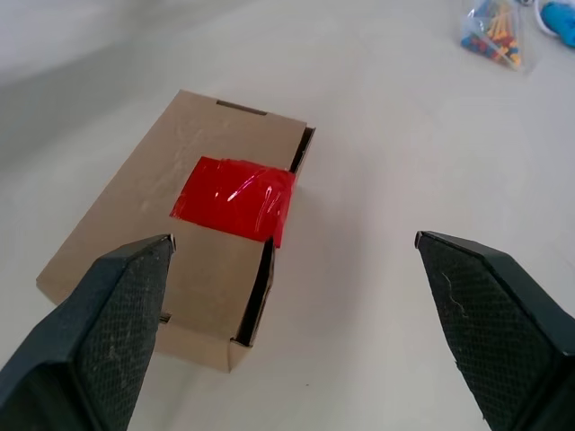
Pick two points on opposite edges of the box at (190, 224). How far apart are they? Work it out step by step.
Real span ≈ 9.5 cm
Edge pixels: (99, 197), (274, 250)
Apparent span = sqrt((274 - 99)^2 + (250 - 197)^2) = 183 px
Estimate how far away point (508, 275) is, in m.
0.068
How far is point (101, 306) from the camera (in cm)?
6.2
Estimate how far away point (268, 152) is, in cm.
21.5
